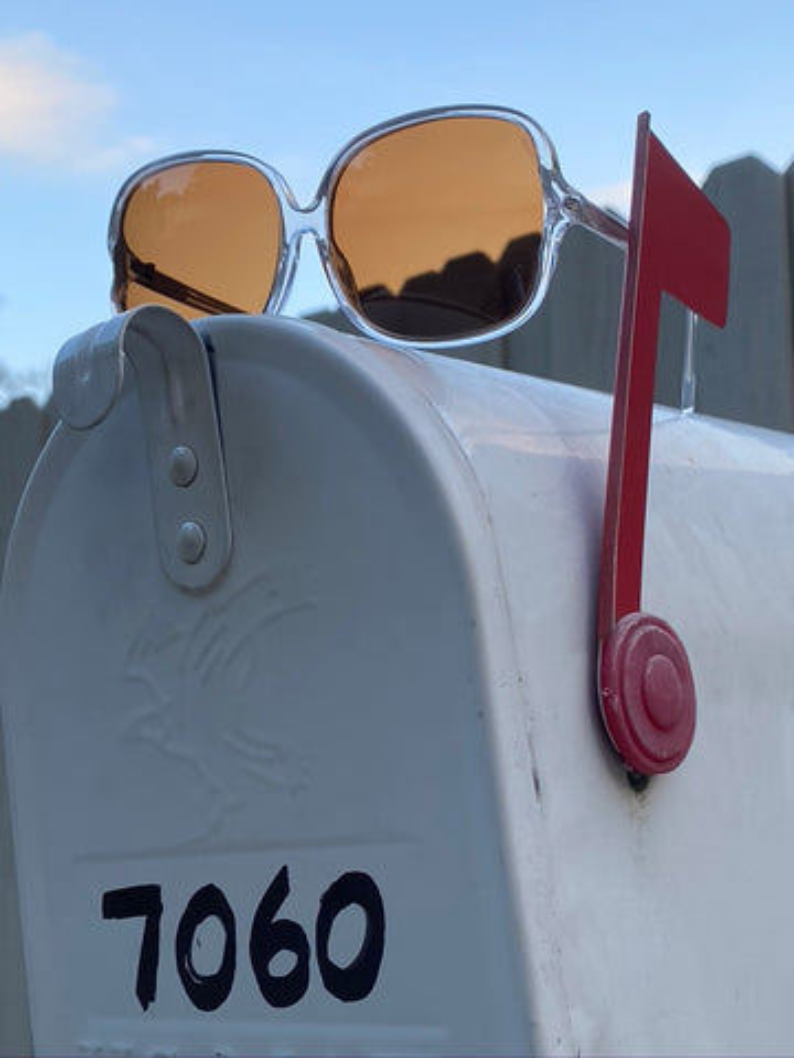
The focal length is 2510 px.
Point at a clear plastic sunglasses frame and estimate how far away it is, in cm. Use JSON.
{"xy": [320, 221], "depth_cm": 83.8}
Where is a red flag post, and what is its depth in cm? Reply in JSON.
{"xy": [625, 631], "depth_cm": 67.9}
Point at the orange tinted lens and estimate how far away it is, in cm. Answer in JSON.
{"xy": [440, 228], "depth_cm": 81.6}
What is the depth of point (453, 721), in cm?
66.1
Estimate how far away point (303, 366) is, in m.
0.701
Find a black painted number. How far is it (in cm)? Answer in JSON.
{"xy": [263, 942], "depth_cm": 70.4}
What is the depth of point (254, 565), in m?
0.710
